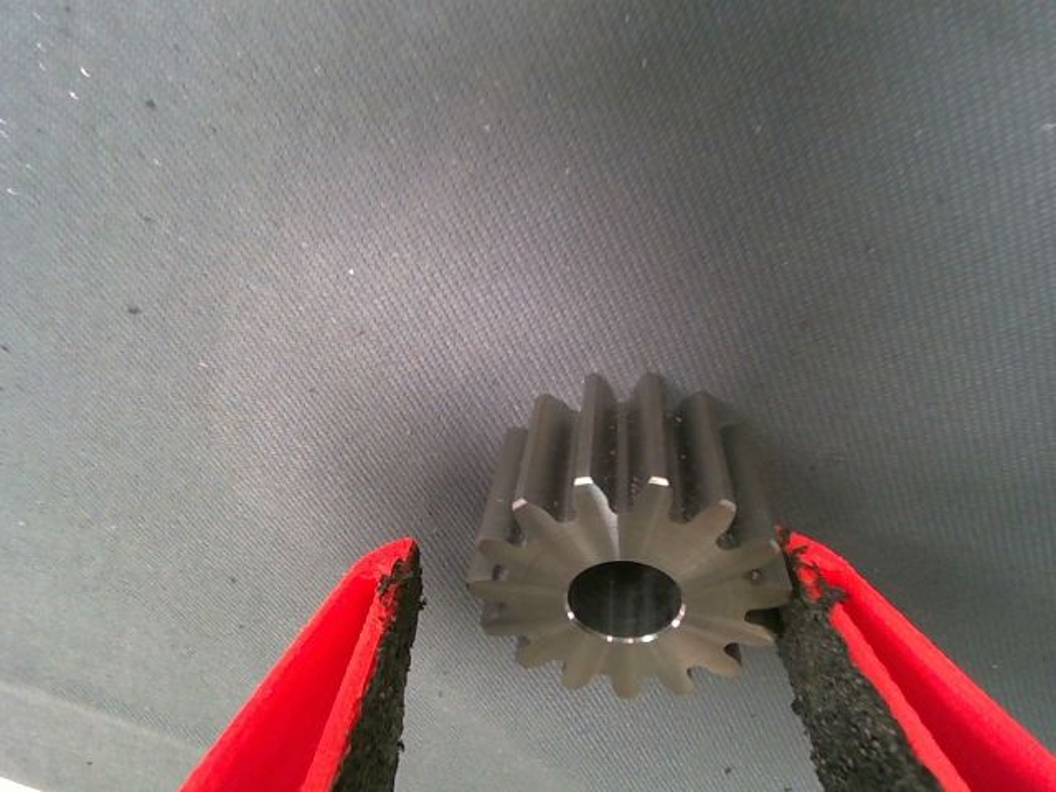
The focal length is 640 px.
<question>Teleop here, how wide is the gear so I can set the jaws in mm?</question>
<answer>approximately 39 mm</answer>
<question>What distance is the gear from the camera at in mm?</question>
<answer>approximately 75 mm</answer>
